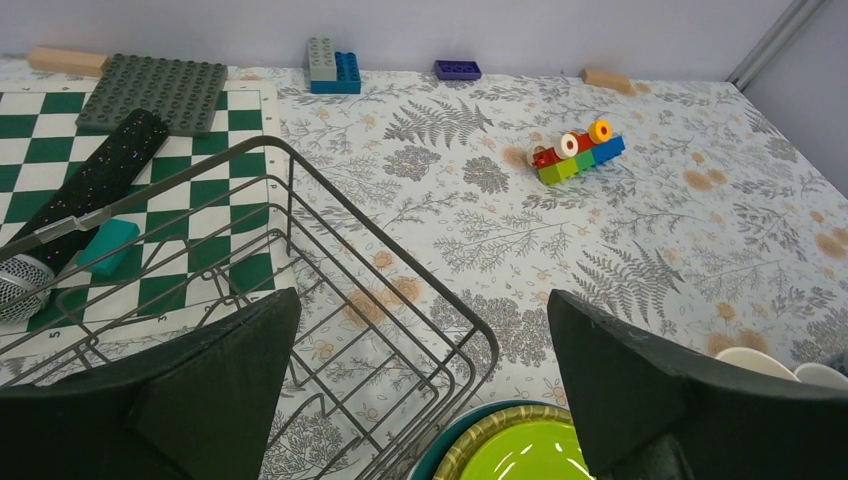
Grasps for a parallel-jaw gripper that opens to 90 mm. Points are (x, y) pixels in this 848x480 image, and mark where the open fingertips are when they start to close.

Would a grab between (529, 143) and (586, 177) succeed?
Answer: Yes

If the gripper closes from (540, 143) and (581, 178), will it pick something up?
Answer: Yes

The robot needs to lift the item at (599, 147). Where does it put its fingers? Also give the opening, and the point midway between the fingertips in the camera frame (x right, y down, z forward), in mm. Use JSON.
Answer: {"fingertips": [[565, 128], [609, 164]], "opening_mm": 73, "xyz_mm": [201, -124, 535]}

